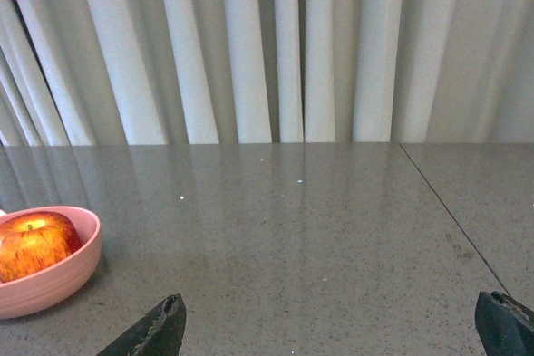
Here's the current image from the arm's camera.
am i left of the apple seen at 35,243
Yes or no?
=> no
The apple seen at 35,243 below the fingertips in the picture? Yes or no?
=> no
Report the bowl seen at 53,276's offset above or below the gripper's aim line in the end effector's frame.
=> 4.7 inches down
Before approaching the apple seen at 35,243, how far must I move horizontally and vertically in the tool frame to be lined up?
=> 9.4 inches to the left and 4.3 inches down
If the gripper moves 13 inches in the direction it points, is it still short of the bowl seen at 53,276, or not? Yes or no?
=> no
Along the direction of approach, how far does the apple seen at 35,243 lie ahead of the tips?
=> 7.6 inches
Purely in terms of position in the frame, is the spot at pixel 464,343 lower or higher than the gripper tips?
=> lower
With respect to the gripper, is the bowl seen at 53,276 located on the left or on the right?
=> left
